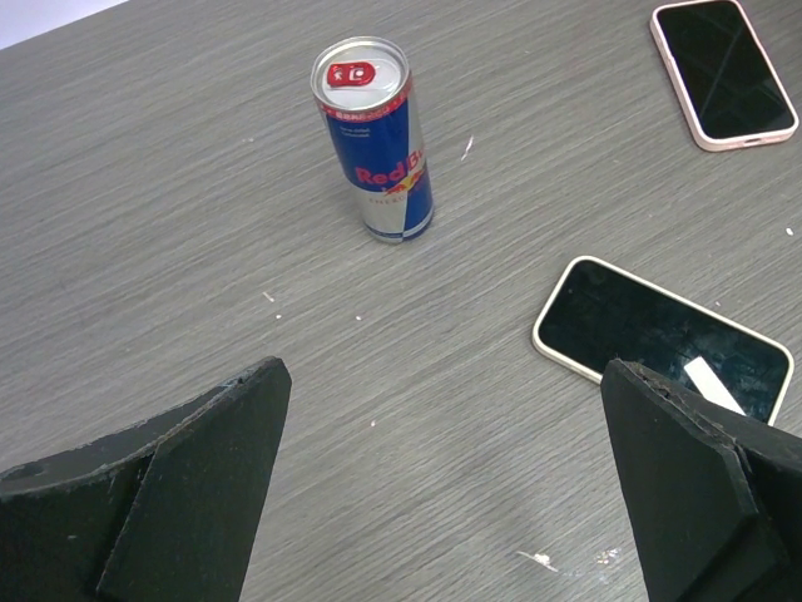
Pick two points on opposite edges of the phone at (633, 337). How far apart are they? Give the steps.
Physical span ≈ 15.2 cm
Edge pixels: (548, 297), (780, 406)
Span in pixels = √((780 − 548)² + (406 − 297)²) = 256 px
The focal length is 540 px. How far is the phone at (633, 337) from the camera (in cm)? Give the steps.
Distance from the camera = focal length × physical span / span in pixels = 540 × 15.2 / 256 = 32.1 cm
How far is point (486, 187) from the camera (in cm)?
40.7
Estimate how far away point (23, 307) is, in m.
0.39
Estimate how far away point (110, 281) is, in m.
0.39
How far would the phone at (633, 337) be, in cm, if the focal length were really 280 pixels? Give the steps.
Distance from the camera = focal length × physical span / span in pixels = 280 × 15.2 / 256 = 16.6 cm
